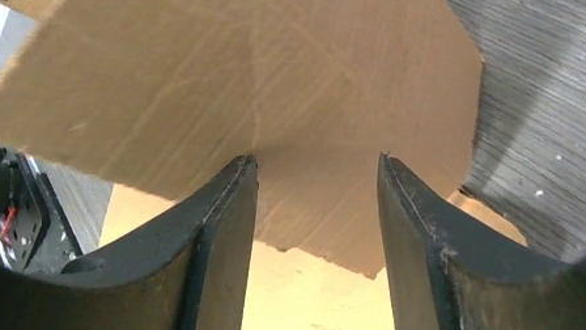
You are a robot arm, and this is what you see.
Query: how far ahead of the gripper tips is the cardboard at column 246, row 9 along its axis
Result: That'd be 1.3 cm.
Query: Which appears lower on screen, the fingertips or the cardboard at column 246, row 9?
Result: The fingertips are lower in the picture.
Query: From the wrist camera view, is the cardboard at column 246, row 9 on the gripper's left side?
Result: yep
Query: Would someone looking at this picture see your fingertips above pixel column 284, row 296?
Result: Yep.
